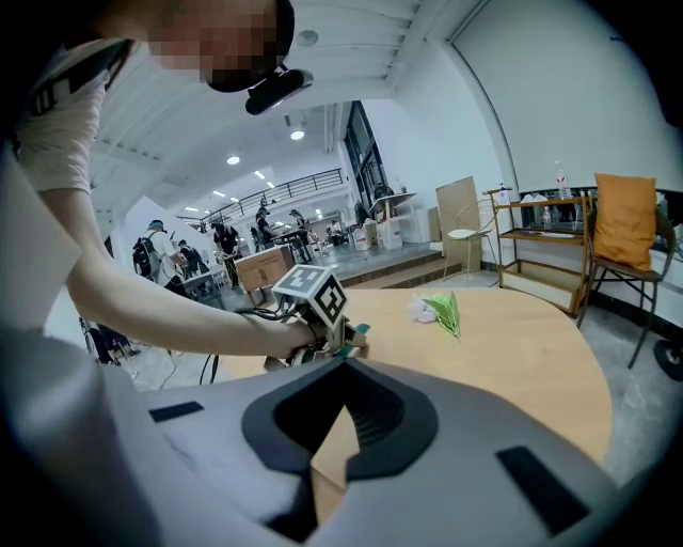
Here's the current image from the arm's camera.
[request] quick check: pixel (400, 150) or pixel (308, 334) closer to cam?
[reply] Pixel (308, 334)
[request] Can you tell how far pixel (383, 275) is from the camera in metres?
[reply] 1.86 m
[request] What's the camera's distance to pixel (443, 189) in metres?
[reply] 1.65 m
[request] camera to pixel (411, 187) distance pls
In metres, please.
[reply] 2.33 m
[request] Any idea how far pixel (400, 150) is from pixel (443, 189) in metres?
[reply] 1.20 m
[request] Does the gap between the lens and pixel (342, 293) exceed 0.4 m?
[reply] Nope
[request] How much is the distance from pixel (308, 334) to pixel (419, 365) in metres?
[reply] 0.18 m
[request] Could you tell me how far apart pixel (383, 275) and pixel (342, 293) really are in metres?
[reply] 1.69 m
